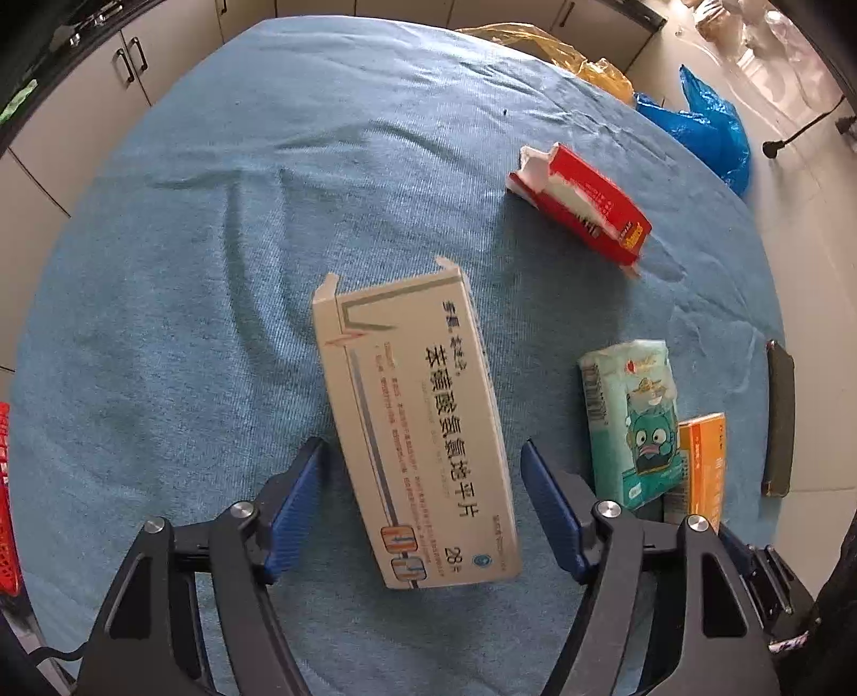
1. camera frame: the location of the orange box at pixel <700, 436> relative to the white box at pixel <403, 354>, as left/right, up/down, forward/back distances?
155mm right, then 43mm down, then 32mm forward
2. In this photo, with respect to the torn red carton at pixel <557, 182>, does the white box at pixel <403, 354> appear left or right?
left
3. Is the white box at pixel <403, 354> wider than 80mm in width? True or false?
false
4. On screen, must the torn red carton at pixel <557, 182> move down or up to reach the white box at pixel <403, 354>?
down
